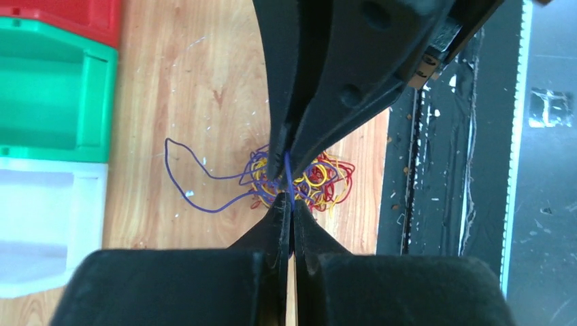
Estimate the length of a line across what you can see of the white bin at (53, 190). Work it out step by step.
Real span ≈ 12.0 cm
Edge pixels: (53, 161), (53, 288)
Apparent span = 288 - 161 = 127 px
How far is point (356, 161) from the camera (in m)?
0.350
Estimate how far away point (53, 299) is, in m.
0.329
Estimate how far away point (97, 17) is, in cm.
29.1
